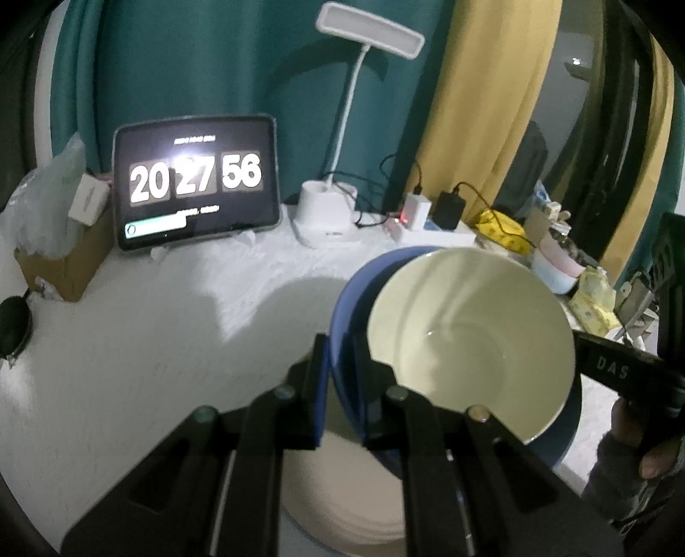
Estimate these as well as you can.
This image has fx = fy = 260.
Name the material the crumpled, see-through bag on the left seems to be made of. Thin clear plastic
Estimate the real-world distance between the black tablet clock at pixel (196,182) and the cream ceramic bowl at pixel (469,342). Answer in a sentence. I'd say 36.1 cm.
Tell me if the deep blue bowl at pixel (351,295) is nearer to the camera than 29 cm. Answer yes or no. Yes
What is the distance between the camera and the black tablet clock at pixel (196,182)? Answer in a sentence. I'd estimate 30.2 cm.
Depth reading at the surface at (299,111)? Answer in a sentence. The surface at (299,111) sits about 34.5 cm away.
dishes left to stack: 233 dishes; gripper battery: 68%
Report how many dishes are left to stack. There are 233 dishes left to stack.
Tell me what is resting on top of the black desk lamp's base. The desk lamp is actually white, not black, and its base holds up the lamp's thin neck.
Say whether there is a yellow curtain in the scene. Yes, a yellow curtain hangs beside the window.
